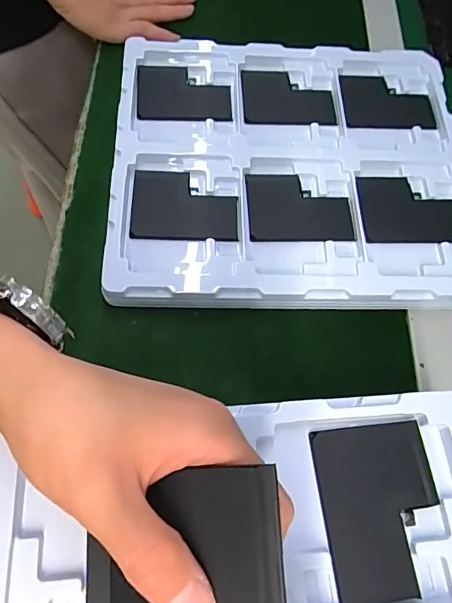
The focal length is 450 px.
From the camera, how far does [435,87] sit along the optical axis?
46.0cm

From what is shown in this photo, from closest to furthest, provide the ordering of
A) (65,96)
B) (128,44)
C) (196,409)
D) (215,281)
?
(196,409) < (215,281) < (128,44) < (65,96)

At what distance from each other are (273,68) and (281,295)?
10.14 inches

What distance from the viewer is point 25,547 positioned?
0.775ft

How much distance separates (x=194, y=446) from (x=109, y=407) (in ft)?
0.12

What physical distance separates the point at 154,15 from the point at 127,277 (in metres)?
0.34

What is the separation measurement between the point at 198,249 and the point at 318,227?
105mm

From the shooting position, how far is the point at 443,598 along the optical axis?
24.0 cm

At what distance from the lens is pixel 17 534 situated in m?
0.24

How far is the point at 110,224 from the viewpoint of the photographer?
37.4 centimetres

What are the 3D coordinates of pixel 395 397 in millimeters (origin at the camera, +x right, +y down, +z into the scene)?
(104, 59, 279)

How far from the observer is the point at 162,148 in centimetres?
41.1

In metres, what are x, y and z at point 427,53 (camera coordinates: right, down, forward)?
(0.213, -0.262, 0.481)

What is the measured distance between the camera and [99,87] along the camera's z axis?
1.478ft

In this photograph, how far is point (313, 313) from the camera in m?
0.37

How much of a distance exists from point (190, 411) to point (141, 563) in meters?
0.05

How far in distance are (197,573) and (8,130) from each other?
584 mm

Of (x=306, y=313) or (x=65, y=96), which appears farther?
(x=65, y=96)

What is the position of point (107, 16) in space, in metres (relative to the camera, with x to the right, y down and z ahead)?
(-0.121, -0.289, 0.462)

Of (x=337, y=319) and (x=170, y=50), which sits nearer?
(x=337, y=319)

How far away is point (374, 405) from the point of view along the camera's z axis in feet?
0.90

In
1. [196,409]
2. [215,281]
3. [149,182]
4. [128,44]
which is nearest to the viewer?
[196,409]

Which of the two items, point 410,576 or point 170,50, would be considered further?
point 170,50
